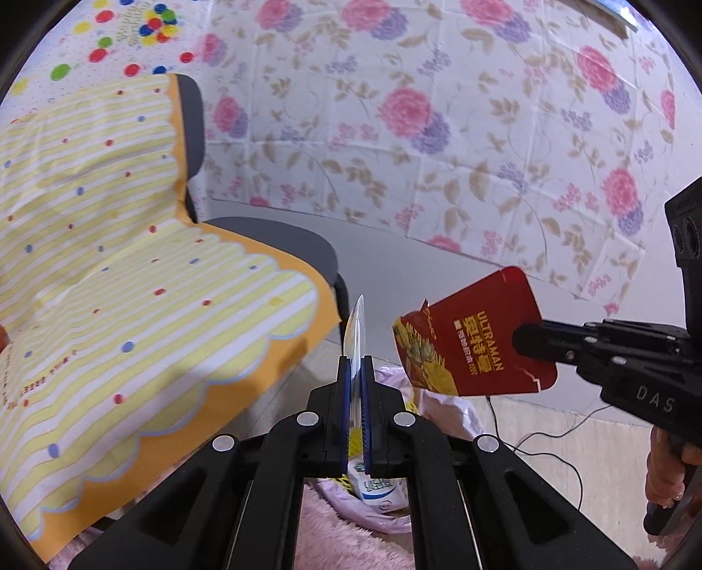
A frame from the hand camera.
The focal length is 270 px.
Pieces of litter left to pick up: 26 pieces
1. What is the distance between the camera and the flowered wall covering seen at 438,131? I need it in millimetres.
427
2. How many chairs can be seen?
One chair.
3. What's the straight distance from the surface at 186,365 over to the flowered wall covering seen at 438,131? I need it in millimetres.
536
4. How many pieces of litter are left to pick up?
There are 26 pieces of litter left to pick up.
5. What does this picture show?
It shows black gripper jaws in the foreground and a second black device holding a red packet near a lined bin and a cloth-covered chair.
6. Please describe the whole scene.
A room has a floral cloth hanging on the wall and a dark chair draped with a striped, dotted cloth. Black gripper jaws reach in from the bottom, while another black device marked DAS on the right holds a red packet. Below them, a bag-lined container with some wrappers in it sits on the pale floor.
